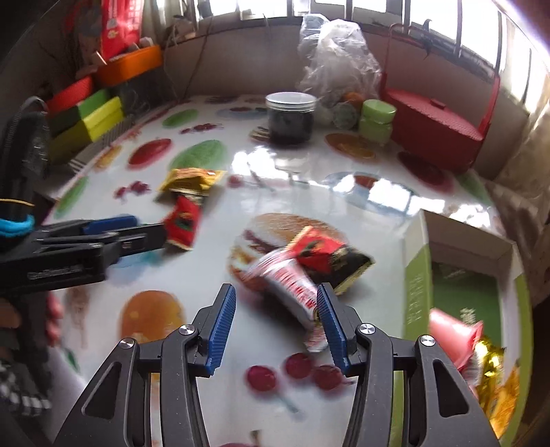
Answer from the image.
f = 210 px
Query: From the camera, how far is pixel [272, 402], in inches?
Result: 4.0
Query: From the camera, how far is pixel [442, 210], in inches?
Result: 7.6
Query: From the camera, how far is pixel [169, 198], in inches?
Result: 8.6
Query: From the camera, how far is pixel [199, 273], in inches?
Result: 6.3
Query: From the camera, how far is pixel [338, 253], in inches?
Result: 5.6
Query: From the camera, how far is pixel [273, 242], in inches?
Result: 6.9
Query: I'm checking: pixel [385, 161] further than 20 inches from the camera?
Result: Nope
